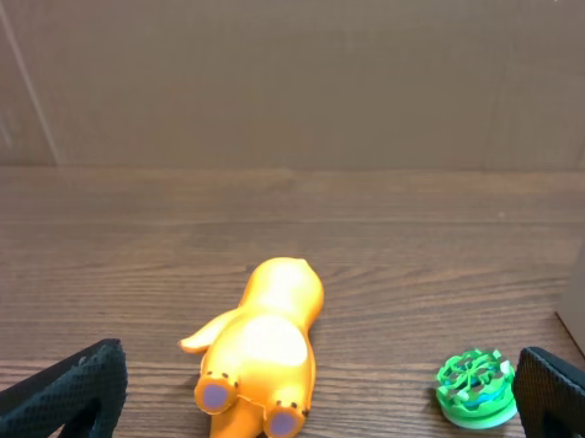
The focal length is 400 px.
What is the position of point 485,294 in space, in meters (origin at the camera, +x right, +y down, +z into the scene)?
(0.178, 0.070, 0.355)

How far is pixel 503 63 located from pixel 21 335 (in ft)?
2.010

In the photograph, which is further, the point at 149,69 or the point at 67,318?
the point at 149,69

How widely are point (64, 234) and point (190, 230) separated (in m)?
0.143

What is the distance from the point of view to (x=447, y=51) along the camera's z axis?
51.3cm

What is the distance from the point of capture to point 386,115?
22.16 inches

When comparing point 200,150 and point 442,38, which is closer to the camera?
point 442,38

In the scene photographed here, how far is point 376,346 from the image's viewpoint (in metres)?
0.310

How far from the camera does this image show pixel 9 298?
38.4cm

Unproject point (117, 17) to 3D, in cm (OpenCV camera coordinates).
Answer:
(-22.7, -26.2, 53.6)

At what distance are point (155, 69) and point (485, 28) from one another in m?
0.444

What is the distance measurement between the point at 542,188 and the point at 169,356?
517 millimetres

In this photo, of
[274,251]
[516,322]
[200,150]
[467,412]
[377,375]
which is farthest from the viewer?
[200,150]

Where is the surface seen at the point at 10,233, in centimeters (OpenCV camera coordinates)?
(-32.6, 1.6, 48.6)

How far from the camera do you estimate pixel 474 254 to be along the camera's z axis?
409 mm

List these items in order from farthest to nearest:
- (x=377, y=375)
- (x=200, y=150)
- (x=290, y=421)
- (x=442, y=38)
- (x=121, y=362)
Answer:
1. (x=200, y=150)
2. (x=442, y=38)
3. (x=377, y=375)
4. (x=290, y=421)
5. (x=121, y=362)

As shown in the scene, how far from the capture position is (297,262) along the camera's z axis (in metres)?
0.303

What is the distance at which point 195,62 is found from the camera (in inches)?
21.79

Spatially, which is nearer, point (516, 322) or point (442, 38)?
point (516, 322)

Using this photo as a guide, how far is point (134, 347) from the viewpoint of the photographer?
12.71 inches

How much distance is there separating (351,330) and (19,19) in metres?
0.585

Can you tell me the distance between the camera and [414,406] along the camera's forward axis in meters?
0.264

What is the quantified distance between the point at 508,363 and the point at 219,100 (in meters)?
0.485
